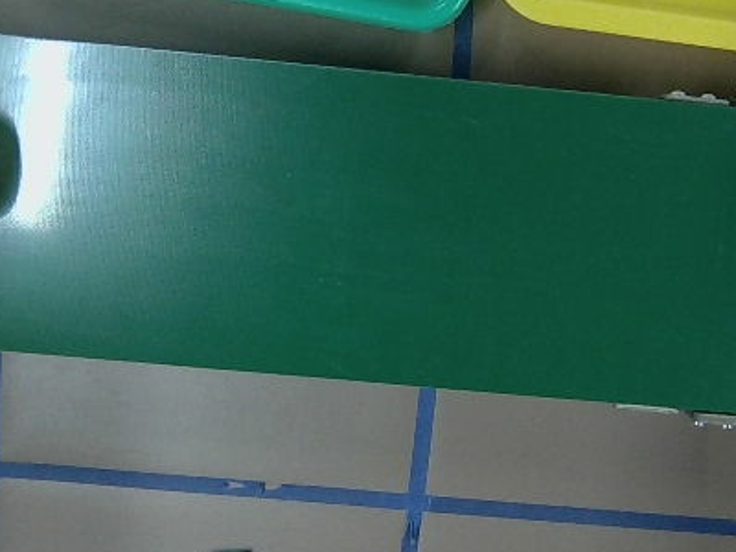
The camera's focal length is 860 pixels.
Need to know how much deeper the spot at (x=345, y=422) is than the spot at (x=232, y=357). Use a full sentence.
The depth gap between the spot at (x=232, y=357) and the farther spot at (x=345, y=422) is 75 millimeters.

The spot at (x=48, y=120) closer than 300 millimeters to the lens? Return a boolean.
false

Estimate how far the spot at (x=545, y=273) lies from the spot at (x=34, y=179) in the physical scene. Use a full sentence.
The distance separating the spot at (x=34, y=179) and the spot at (x=545, y=273) is roughly 249 millimeters.

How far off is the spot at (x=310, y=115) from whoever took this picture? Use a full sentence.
From the viewpoint of this photo, the spot at (x=310, y=115) is 406 millimeters away.

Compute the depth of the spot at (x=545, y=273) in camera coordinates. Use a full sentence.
The spot at (x=545, y=273) sits 410 millimeters from the camera.

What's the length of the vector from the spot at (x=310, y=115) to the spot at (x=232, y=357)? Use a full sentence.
The spot at (x=310, y=115) and the spot at (x=232, y=357) are 124 millimeters apart.

